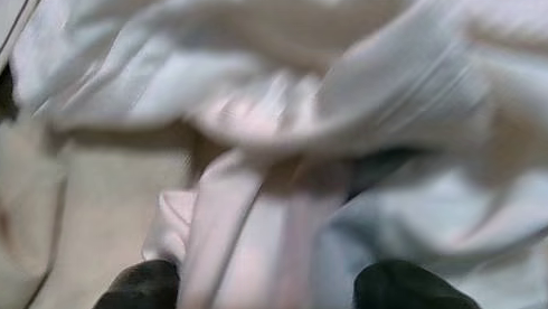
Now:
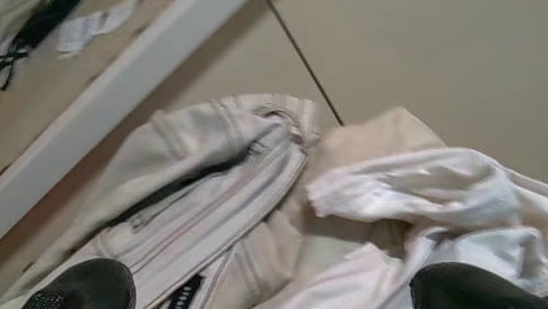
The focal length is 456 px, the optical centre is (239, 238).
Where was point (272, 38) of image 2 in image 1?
out of view
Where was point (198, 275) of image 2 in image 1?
out of view
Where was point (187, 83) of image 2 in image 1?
out of view
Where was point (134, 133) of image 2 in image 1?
out of view
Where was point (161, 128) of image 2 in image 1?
out of view
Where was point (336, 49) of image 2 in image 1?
out of view
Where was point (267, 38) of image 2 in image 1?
out of view
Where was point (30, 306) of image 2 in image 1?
on the gripper
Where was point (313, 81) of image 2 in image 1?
out of view
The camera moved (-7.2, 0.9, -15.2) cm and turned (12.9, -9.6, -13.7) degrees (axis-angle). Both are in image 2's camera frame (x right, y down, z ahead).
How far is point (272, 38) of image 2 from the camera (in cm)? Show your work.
Match in image 1: out of view, so can't triangulate
Depth ≈ 45.4 cm
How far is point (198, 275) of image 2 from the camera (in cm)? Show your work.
Match in image 1: out of view, so can't triangulate
Depth ≈ 27.8 cm
